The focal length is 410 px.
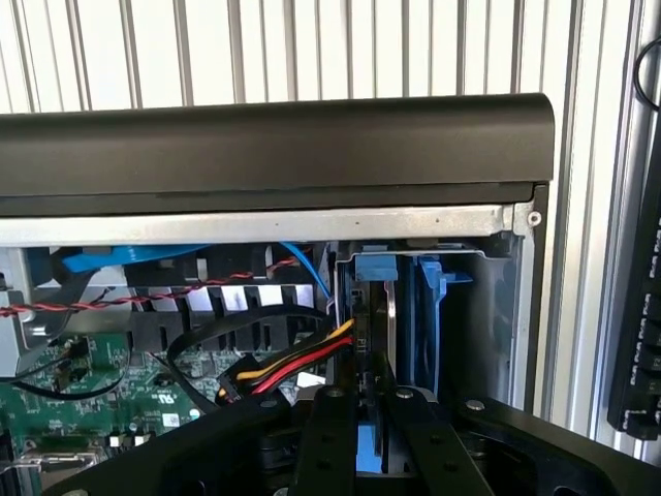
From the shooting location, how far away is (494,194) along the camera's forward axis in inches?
5.52

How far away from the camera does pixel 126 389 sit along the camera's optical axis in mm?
332

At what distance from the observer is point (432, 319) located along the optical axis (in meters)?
0.194

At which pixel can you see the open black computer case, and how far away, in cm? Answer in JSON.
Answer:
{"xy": [279, 145], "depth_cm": 14.0}

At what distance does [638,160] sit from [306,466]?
0.347 metres

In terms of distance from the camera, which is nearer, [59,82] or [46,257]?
[46,257]

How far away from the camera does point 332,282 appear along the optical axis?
8.46 inches

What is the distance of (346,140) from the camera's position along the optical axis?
139 mm

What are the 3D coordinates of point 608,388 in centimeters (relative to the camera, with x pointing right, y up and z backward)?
(23.3, -11.3, -33.6)

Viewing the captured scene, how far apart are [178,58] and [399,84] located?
0.168 metres

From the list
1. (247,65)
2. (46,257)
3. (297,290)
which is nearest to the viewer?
(46,257)

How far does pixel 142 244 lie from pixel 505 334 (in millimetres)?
151

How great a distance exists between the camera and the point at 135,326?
23.7 centimetres

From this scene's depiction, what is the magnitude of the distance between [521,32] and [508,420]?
0.295 m

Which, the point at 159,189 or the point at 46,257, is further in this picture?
the point at 46,257

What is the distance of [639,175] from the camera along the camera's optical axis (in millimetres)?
305

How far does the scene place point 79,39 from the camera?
0.997 feet

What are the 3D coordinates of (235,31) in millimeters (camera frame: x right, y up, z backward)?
(-70, 165, -300)
